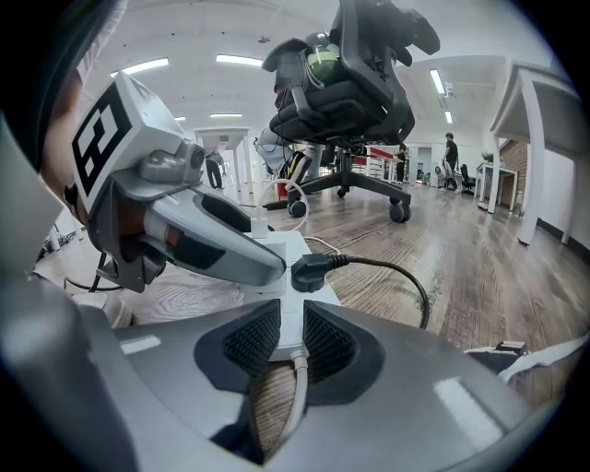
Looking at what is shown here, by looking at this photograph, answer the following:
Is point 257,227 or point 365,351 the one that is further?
point 257,227

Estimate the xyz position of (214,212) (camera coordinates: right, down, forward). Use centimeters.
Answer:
(-7.9, -2.1, 12.5)

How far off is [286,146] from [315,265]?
79.9 cm

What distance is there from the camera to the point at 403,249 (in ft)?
0.793

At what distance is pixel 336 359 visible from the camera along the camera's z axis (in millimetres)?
61

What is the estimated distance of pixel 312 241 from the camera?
302mm

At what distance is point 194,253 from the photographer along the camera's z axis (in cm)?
6.6

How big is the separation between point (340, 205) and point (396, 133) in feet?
1.316

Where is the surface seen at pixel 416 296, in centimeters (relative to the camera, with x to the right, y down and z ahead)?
(15.3, 7.9, 13.3)

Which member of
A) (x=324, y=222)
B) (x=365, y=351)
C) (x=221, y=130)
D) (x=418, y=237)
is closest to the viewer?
(x=365, y=351)

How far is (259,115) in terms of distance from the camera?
4418 mm

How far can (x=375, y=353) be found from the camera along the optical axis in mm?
42

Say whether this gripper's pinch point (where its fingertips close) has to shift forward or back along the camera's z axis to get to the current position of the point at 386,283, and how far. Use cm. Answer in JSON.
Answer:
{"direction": "forward", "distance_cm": 5.7}

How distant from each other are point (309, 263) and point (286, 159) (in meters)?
0.728

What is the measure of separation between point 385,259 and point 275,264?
21.6 cm

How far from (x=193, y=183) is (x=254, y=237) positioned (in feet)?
0.252

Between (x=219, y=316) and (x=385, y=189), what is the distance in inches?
21.08

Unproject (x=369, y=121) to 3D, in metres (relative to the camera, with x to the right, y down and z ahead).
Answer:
(0.248, -0.374, 0.353)

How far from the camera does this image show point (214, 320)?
0.067 m

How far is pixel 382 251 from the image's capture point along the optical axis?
0.243 meters

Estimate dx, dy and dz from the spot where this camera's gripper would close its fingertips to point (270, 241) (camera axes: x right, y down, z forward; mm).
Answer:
(-12, -46, 3)

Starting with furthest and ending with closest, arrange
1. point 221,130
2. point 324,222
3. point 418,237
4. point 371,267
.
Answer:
point 221,130
point 324,222
point 418,237
point 371,267

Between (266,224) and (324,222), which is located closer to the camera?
(266,224)

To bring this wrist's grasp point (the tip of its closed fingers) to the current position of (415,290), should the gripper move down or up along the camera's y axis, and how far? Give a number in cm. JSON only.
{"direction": "down", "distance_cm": 2.2}

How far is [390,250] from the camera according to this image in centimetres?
24.5

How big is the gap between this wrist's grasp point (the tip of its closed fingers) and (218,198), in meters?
0.112

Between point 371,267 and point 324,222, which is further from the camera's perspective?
point 324,222
